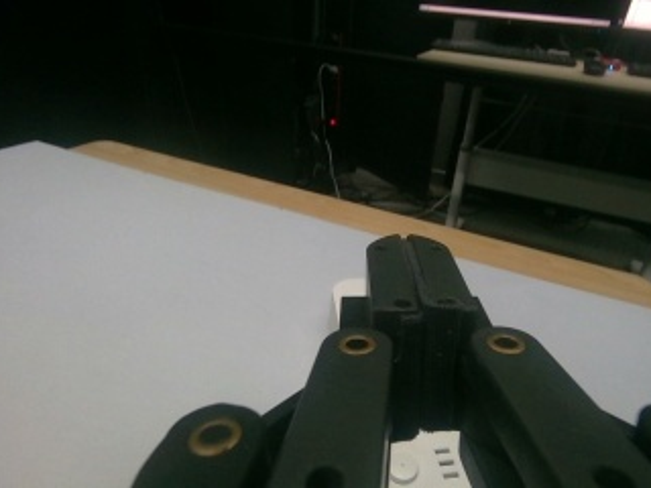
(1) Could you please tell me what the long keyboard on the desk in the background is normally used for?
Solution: Typing on a computer
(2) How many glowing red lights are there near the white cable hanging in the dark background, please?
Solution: One
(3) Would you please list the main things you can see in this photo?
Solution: I can see a black gripper, a white object partly hidden behind it, a table with a pale covering, and a desk with a keyboard and screens in the background.
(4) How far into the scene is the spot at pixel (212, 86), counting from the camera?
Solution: About 6 ft.
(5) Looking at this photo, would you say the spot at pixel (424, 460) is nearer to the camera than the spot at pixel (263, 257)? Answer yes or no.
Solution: Yes.
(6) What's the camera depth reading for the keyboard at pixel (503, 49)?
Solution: About 5 ft.
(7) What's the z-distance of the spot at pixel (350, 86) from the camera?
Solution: About 8 ft.
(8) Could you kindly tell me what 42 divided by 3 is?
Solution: 14
